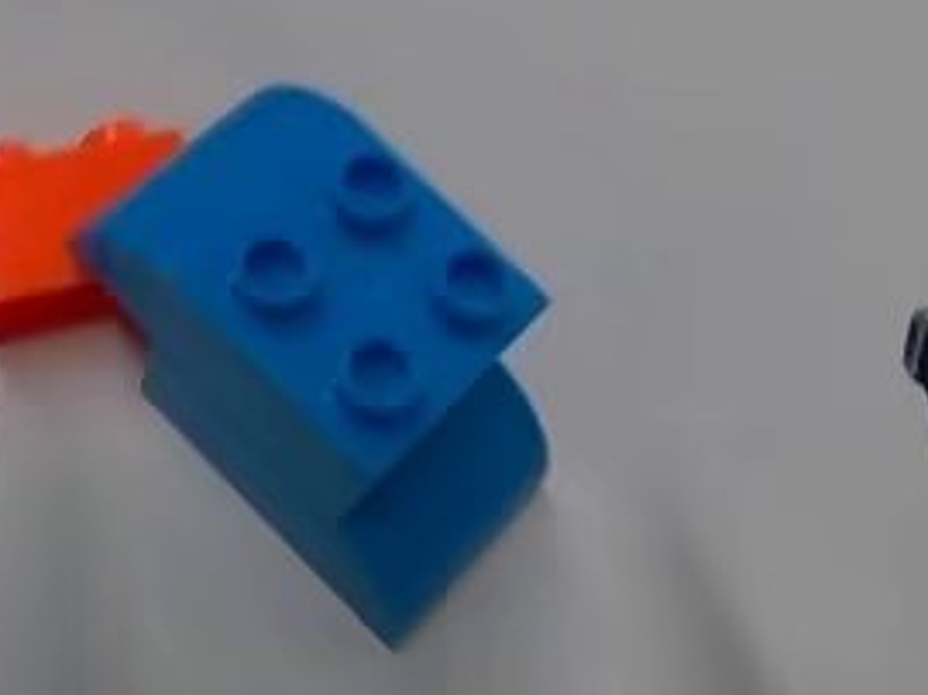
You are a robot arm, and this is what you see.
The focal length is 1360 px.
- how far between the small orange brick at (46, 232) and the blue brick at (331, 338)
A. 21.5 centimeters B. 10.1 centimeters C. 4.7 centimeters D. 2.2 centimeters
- C
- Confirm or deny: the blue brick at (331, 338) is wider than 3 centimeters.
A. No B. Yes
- B
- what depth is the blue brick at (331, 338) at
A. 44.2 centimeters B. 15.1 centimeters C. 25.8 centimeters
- B
